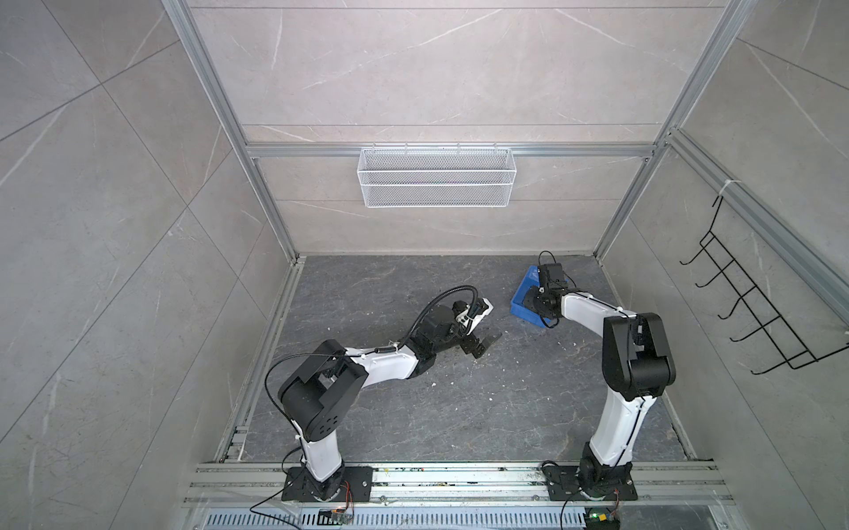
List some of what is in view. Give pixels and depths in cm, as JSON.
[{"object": "white wire mesh basket", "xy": [396, 182], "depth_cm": 90.0}]
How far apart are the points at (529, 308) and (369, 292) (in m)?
0.535
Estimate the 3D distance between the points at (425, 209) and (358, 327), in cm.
45.7
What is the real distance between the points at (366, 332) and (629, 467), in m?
0.744
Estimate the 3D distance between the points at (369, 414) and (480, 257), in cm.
68.4
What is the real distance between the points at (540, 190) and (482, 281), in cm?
36.0
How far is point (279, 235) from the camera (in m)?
1.168
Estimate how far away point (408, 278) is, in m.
1.163
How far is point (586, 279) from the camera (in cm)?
116.9
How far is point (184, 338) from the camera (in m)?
0.731
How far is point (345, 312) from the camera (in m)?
1.068
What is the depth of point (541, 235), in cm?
120.1
